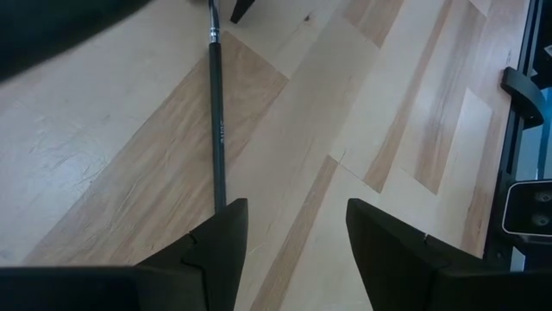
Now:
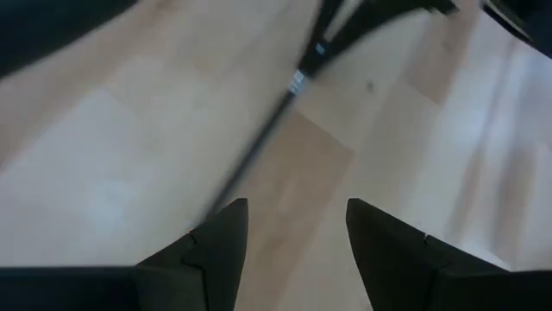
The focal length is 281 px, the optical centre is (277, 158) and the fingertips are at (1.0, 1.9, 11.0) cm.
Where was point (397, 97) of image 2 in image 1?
[334, 31]
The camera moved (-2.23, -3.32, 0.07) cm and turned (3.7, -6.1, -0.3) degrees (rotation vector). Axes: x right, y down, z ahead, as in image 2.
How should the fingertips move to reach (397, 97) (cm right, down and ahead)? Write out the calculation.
Same point in image 1: (334, 31)
Lens distortion: small
Corrected for the turn = (334, 31) rotated by (-3.7, 6.1, 0.3) degrees = (365, 50)
Disparity in y = 50 - 97 = -47 px
Pixels from centre = 50 - 158 = -108 px
Depth = (focal length · move down - pixels from centre · move ahead) / disparity = (281 · (-3.32) - (-108) · 0.07) / (-47) = (-932.92 - (-7.56)) / (-47) = -925.36 / (-47) = 19.7 cm
Right of the camera = (x - centre x) · depth / focal length = (397 - 277) · 19.7 / 281 = 8.4 cm
Down from the camera = (y - centre y) · depth / focal length = (97 - 158) · 19.7 / 281 = -4.3 cm
Offset = (right, down, depth) - fingertips = (8.4, -4.3, 19.7) - (1.0, 1.9, 11.0) = (7.4, -6.2, 8.7) cm
Would the fingertips close on that exact spot? no
